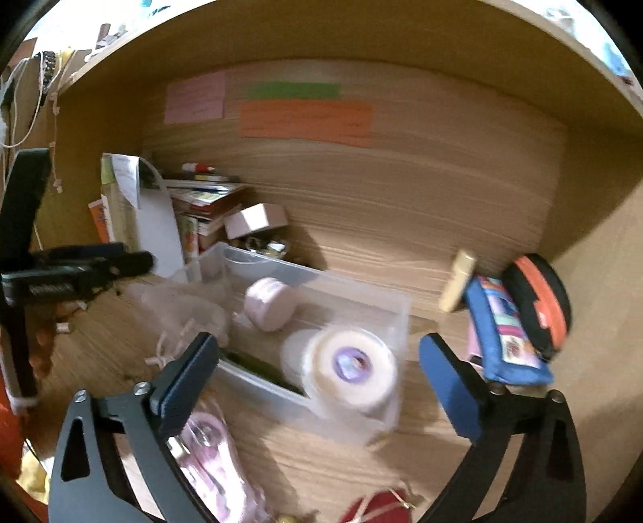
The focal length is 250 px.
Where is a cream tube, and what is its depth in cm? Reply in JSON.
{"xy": [458, 286], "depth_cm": 31.9}
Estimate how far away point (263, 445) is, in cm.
17.8
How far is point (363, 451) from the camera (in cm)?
17.8
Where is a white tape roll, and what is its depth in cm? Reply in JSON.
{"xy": [354, 368], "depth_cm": 16.1}
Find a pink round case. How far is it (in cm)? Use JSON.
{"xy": [269, 304], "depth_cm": 25.9}
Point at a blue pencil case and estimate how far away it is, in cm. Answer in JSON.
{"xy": [506, 334], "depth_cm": 22.2}
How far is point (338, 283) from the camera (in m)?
0.29
